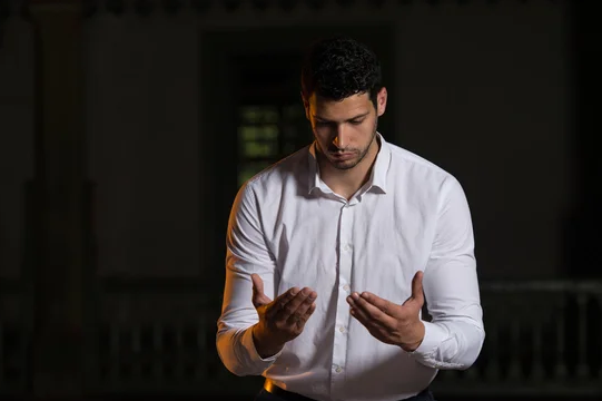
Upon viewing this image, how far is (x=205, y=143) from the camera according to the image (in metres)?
9.75

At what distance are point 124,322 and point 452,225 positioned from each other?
23.9ft

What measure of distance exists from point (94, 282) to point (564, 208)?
4325mm

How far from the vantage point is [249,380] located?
7.68m

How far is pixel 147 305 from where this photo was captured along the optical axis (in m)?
9.91

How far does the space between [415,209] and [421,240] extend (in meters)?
0.09

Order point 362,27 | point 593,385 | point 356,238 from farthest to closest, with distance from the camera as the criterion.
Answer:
point 362,27, point 593,385, point 356,238

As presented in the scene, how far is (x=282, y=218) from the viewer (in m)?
2.99

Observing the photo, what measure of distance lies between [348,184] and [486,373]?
509 centimetres

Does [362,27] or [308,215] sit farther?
[362,27]

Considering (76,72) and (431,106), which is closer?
(76,72)

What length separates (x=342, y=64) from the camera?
2746 millimetres

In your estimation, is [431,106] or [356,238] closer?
[356,238]

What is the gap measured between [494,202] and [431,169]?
6841 mm

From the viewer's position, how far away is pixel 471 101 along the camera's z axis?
9.67 metres

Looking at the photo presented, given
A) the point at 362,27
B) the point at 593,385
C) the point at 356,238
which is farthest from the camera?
the point at 362,27

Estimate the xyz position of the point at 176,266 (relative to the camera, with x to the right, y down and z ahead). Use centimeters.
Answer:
(-116, 61, 991)

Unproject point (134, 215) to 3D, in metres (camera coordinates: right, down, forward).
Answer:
(-1.56, 0.14, 9.98)

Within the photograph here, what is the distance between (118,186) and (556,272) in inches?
162

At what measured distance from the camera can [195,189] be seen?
389 inches

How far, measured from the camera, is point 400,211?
9.68 ft

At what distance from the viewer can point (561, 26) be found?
960cm

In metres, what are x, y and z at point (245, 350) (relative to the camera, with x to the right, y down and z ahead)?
(-0.14, 0.39, 2.76)
